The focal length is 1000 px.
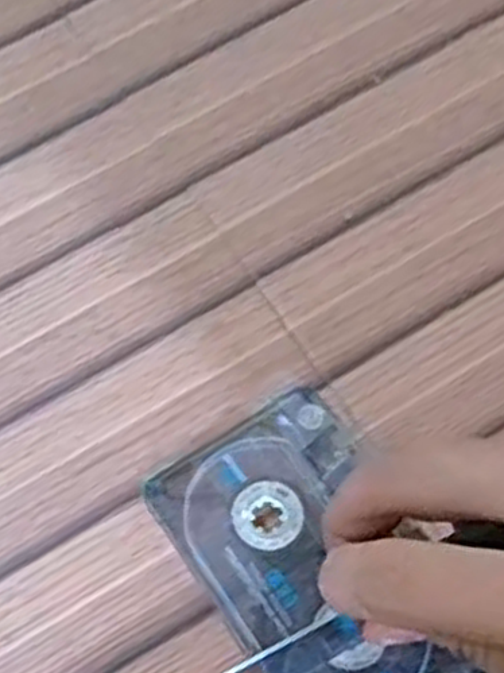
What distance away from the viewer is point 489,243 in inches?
14.03

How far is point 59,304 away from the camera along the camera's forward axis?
1.101ft

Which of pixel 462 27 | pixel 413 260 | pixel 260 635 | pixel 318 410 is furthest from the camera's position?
pixel 462 27

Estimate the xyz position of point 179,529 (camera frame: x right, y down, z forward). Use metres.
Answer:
(-0.022, 0.058, 0.298)

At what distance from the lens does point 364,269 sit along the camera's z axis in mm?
348

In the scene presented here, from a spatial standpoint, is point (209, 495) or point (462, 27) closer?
point (209, 495)

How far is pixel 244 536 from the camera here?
0.973 feet

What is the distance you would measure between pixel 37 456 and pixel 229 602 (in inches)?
3.05

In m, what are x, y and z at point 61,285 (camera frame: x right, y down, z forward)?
(-0.064, -0.017, 0.339)

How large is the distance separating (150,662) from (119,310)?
0.116 m

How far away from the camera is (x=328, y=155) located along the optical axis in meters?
0.365

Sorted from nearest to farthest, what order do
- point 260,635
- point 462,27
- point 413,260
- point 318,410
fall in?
1. point 260,635
2. point 318,410
3. point 413,260
4. point 462,27

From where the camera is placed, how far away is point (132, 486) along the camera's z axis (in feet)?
1.008

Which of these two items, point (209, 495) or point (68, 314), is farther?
point (68, 314)

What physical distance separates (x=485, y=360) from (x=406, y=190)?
0.067m

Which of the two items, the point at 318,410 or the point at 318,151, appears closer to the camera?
the point at 318,410

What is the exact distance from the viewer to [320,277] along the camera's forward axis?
1.133 ft

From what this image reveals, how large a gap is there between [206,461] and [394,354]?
0.074 meters

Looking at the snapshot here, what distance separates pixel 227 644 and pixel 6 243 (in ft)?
0.504

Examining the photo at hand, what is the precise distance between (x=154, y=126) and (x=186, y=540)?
15.1cm

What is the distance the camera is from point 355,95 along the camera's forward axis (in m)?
0.376

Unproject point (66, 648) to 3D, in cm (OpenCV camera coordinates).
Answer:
(-5.5, 9.3, 28.7)

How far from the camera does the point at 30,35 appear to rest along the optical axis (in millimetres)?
377
